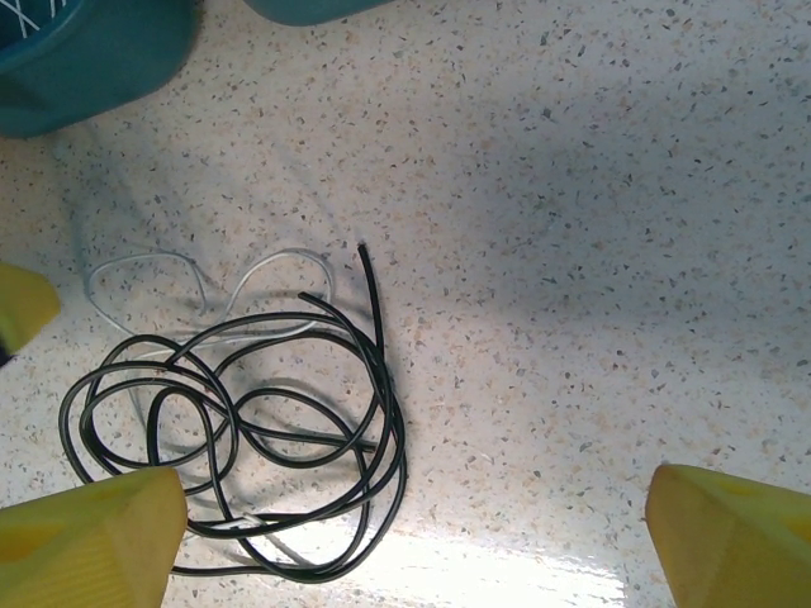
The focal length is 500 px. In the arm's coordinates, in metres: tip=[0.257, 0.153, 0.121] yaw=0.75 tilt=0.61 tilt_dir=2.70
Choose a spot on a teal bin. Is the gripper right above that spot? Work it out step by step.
Teal bin: pixel (103, 53)
Going straight down, the gripper lands at: (482, 422)
Offset right in the picture ≈ -0.149 m
Offset up in the picture ≈ 0.154 m
Picture right, in the arm's axes = (cos(yaw), sin(yaw)) = (cos(0.75), sin(0.75)) = (0.732, 0.682)
Picture up, in the arm's axes = (-sin(yaw), cos(yaw)) = (-0.682, 0.732)
Move = offset right · picture right + offset up · picture up = -0.149 · (0.732, 0.682) + 0.154 · (-0.682, 0.732) = (-0.214, 0.011) m
New position = tip + move = (0.257, 0.153) + (-0.214, 0.011) = (0.043, 0.164) m
Distance to move = √((-0.214)² + 0.011²) = 0.214 m
Lined up (within 0.02 m)? 0.214 ≥ 0.02, so no
